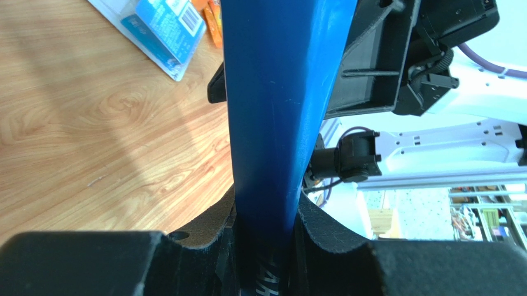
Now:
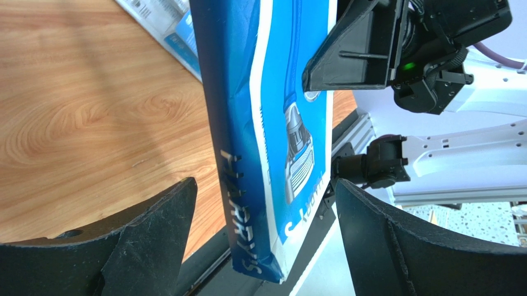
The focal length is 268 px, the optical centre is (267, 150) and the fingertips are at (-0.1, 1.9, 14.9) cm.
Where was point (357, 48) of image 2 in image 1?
[362, 63]
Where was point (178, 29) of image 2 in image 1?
[138, 9]
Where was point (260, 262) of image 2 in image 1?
out of view
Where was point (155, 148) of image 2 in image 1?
[115, 160]
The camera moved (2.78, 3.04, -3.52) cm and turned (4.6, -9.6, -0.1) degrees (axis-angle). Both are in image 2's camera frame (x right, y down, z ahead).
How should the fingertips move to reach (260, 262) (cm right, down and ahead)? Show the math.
Match in image 1: out of view, so can't triangulate
Depth: about 13.6 cm
Right of the camera = (x - centre x) * depth / focal length = (260 - 267) * 13.6 / 268 = -0.4 cm
Down from the camera = (y - centre y) * depth / focal length = (262 - 150) * 13.6 / 268 = 5.7 cm
Offset = (right, down, depth) - fingertips = (-0.4, 5.7, 13.6) - (-0.1, 1.9, 14.9) = (-0.3, 3.8, -1.3) cm
Between the fingers? maybe
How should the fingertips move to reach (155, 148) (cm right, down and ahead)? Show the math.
Match in image 1: (115, 160)
Lens distortion: small
Without the rotation = (115, 160) rotated by (-4.6, 9.6, 0.1) degrees = (169, 180)
Shift in y = 180 - 148 = 32 px
Pixels from centre = 180 - 150 = 30 px
Depth = (focal length * move down - pixels from centre * move ahead) / shift = (268 * 3.04 - 30 * (-3.52)) / 32 = (814.72 - (-105.6)) / 32 = 920.32 / 32 = 28.8 cm
Right of the camera = (x - centre x) * depth / focal length = (155 - 267) * 28.8 / 268 = -12.0 cm
Down from the camera = (y - centre y) * depth / focal length = (148 - 150) * 28.8 / 268 = -0.2 cm
Offset = (right, down, depth) - fingertips = (-12.0, -0.2, 28.8) - (-0.1, 1.9, 14.9) = (-11.9, -2.1, 13.9) cm
Between the fingers? no
